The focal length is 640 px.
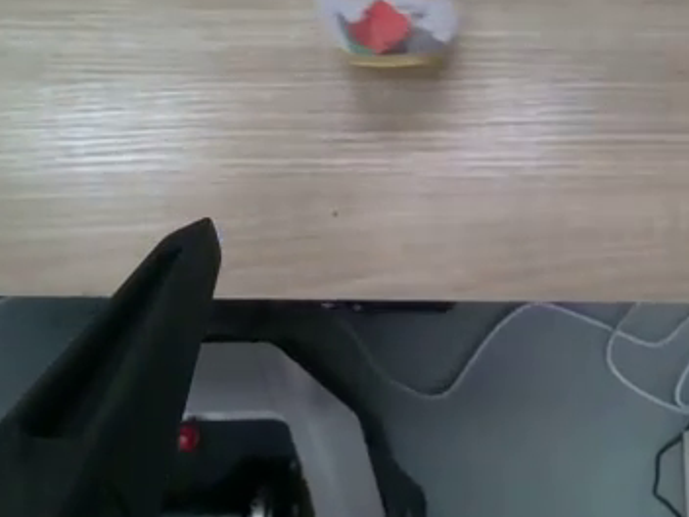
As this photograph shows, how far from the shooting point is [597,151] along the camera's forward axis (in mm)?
291

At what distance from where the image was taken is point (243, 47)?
31.3 cm

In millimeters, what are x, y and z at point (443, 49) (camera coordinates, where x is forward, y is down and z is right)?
(299, -99, 47)

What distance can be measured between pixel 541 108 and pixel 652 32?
6.4cm

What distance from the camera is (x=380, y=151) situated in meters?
0.305

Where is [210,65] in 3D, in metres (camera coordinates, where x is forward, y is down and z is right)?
(0.314, -0.092, -0.063)

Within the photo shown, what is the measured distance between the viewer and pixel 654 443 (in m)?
0.924

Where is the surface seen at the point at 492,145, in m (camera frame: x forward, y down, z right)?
(0.299, -0.054, 0.071)

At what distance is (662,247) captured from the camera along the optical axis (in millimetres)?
282

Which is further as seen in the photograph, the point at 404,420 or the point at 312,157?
the point at 404,420

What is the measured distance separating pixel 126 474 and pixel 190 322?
0.104 ft

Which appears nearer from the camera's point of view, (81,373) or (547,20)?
(81,373)

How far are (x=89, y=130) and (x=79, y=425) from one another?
0.265 metres

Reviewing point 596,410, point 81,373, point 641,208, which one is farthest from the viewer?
point 596,410

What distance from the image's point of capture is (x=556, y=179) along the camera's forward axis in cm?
29.4

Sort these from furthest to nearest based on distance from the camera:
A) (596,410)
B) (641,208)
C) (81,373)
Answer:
(596,410) > (641,208) > (81,373)

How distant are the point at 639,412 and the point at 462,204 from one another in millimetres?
793

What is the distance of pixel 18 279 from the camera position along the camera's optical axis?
1.051 ft

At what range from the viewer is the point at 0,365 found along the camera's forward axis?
105.0cm

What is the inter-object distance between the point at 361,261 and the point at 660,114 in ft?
0.517

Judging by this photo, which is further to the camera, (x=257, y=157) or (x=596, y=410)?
(x=596, y=410)

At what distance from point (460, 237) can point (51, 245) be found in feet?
0.637

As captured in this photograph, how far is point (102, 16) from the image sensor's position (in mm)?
322
